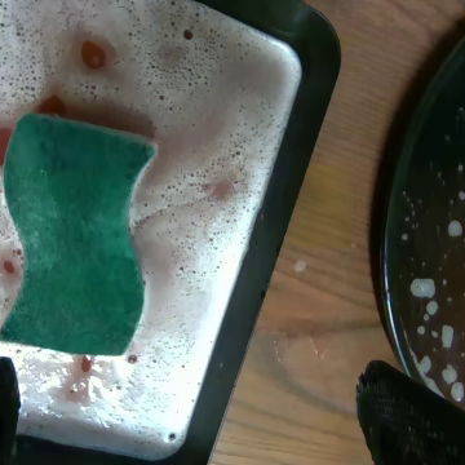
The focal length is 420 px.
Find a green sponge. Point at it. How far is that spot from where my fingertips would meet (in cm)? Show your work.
Where the fingertips would meet: at (184, 382), depth ≈ 9.5 cm
Green sponge: at (75, 162), depth ≈ 21.0 cm
Ahead = object depth - fingertip depth = 21.0 - 9.5 = 11.5 cm
Right of the fingertips ≈ -5.6 cm
Down from the fingertips ≈ -6.9 cm
Distance = √(ahead² + right² + down²) = √(11.5² + (-5.6)² + (-6.9)²) = 14.5 cm
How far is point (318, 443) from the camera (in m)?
0.29
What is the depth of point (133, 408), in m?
0.25
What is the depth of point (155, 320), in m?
0.25
